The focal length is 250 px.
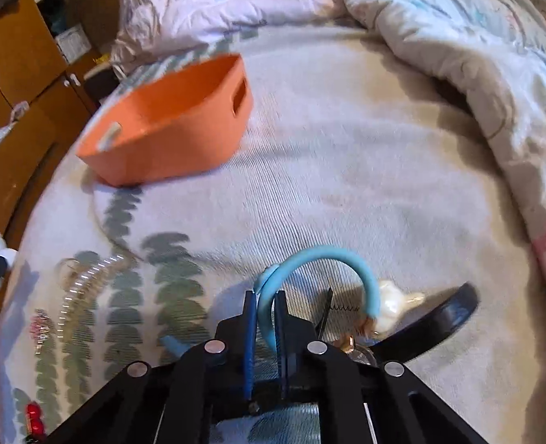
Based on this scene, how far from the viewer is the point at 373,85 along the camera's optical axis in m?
0.280

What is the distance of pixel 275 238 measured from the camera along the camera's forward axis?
0.164 meters

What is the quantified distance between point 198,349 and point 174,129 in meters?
0.162

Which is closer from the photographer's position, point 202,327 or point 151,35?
point 202,327

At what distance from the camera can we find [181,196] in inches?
8.63

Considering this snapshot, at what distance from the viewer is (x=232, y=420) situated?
0.349 ft

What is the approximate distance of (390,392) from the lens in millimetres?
54

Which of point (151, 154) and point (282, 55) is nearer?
point (151, 154)

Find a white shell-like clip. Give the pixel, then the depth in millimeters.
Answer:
[391,304], 119 millimeters

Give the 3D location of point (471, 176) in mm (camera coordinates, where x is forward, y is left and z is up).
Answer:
(169, -175, 43)

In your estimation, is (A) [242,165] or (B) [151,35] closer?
(A) [242,165]

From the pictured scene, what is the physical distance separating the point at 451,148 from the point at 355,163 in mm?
107

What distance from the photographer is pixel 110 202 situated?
234mm

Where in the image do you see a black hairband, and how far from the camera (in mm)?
(444,317), 99 mm

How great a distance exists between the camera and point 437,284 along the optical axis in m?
0.135

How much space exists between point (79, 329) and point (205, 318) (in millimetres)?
143

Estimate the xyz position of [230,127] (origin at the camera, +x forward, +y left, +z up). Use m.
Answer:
(0.208, 0.037, 0.083)

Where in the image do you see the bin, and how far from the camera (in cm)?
(171, 137), 18.3 cm

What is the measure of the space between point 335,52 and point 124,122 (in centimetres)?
36.0

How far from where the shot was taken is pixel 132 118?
297 mm
